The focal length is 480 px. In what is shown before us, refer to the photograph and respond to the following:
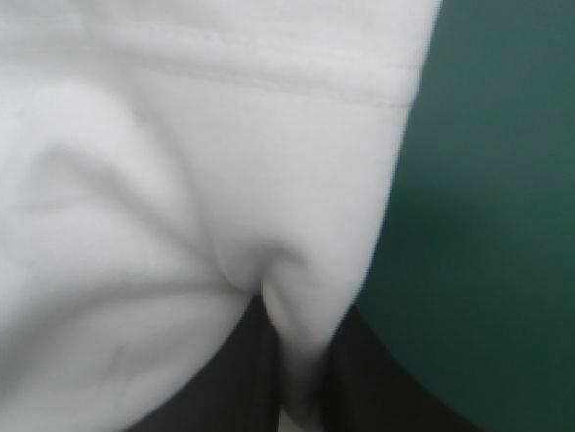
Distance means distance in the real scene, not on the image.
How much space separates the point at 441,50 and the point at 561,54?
0.03 m

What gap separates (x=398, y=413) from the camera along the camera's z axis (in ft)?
0.23

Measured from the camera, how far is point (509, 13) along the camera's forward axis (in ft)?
0.42

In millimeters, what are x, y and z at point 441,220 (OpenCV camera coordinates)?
(46, 1, 144)

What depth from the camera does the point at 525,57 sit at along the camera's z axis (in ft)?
0.43

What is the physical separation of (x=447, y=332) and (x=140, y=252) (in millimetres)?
97

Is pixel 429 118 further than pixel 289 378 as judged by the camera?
Yes

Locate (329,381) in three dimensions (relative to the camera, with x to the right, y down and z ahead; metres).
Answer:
(0.008, 0.032, 0.096)

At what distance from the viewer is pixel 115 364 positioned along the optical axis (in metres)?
0.13

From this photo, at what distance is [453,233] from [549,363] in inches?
2.12

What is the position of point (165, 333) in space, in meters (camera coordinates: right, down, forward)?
(-0.031, 0.030, 0.127)

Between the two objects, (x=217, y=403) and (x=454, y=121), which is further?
(x=454, y=121)

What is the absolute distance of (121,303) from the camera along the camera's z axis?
0.13 metres

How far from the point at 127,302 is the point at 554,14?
0.444ft

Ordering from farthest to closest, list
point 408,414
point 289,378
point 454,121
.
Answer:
point 454,121 → point 289,378 → point 408,414

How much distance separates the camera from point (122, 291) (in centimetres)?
12.6

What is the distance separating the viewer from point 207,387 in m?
0.08

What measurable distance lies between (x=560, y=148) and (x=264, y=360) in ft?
0.35

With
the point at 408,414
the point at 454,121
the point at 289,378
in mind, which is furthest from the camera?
the point at 454,121

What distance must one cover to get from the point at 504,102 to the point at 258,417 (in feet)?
0.36

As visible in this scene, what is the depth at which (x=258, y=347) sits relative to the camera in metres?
0.09

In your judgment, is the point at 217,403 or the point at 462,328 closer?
the point at 217,403

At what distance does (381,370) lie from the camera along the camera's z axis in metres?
0.08
